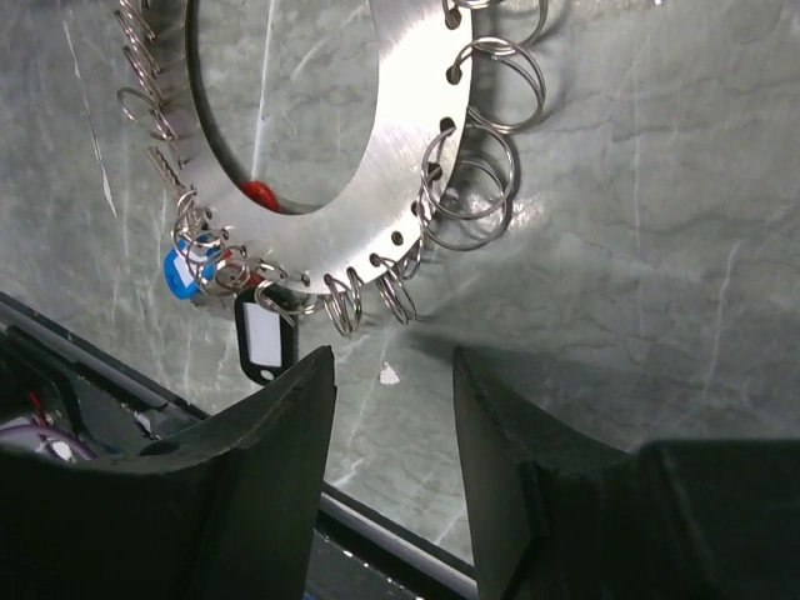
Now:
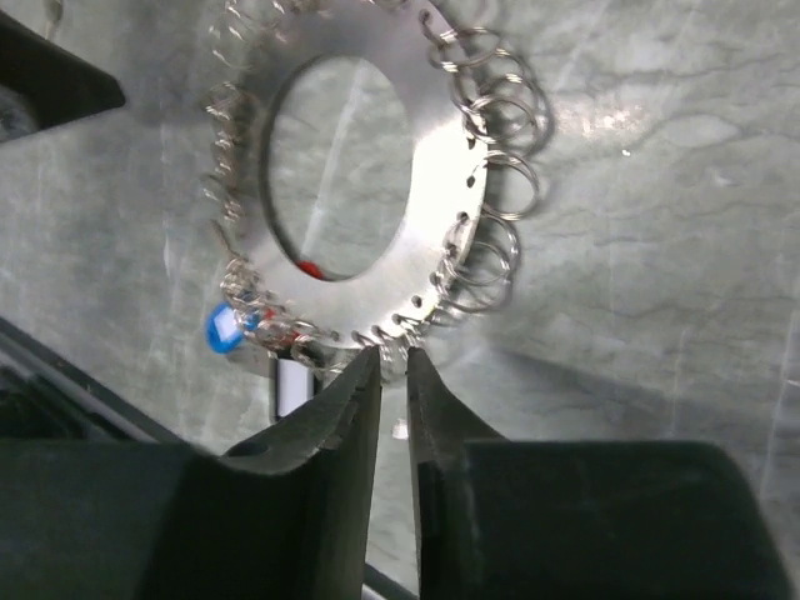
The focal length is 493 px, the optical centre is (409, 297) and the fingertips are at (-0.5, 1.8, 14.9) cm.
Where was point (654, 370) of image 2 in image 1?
[691, 299]
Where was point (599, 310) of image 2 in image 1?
[619, 227]
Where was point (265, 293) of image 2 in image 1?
[221, 232]
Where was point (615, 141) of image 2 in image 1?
out of view
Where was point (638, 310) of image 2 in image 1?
[671, 225]
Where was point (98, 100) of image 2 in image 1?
out of view
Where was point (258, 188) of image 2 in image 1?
[192, 99]
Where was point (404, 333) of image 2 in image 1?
[382, 275]
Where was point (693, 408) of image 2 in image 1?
[740, 344]
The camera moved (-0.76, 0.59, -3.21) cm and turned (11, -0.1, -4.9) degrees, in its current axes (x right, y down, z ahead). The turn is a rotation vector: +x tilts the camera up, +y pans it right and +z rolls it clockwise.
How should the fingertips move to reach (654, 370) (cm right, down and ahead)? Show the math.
In image 1: (691, 299)
Lens distortion: small
Without the rotation = (691, 299) rotated by (-11, 0.1, 4.9) degrees = (694, 420)
Disparity in y = 420 − 370 = 50 px
Pixels from centre = 420 − 297 = 123 px
Depth = (focal length × move down − pixels from centre × move ahead) ÷ disparity = (493 × 0.59 − 123 × (-3.21)) ÷ 50 = (290.87 − (-394.83)) ÷ 50 = 685.7 ÷ 50 = 13.7 cm
Right of the camera = (x − centre x) × depth ÷ focal length = (654 − 409) × 13.7 ÷ 493 = 6.8 cm
Down from the camera = (y − centre y) × depth ÷ focal length = (370 − 297) × 13.7 ÷ 493 = 2.0 cm
From the fingertips = (right, down, depth) − fingertips = (6.8, 2.0, 13.7) − (-0.5, 1.8, 14.9) = (7.3, 0.2, -1.2) cm
Is that point where the fingertips would close? no
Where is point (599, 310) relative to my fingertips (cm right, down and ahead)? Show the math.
In image 1: (619, 227)
Lens distortion: small
Without the rotation = (619, 227) rotated by (-11, 0.1, 4.9) degrees = (620, 340)
Disparity in y = 340 − 310 = 30 px
Pixels from centre = 340 − 297 = 43 px
Depth = (focal length × move down − pixels from centre × move ahead) ÷ disparity = (493 × 0.59 − 43 × (-3.21)) ÷ 30 = (290.87 − (-138.03)) ÷ 30 = 428.9 ÷ 30 = 14.3 cm
Right of the camera = (x − centre x) × depth ÷ focal length = (599 − 409) × 14.3 ÷ 493 = 5.5 cm
Down from the camera = (y − centre y) × depth ÷ focal length = (310 − 297) × 14.3 ÷ 493 = 0.4 cm
From the fingertips = (right, down, depth) − fingertips = (5.5, 0.4, 14.3) − (-0.5, 1.8, 14.9) = (6.0, -1.4, -0.6) cm
Is that point where the fingertips would close? no
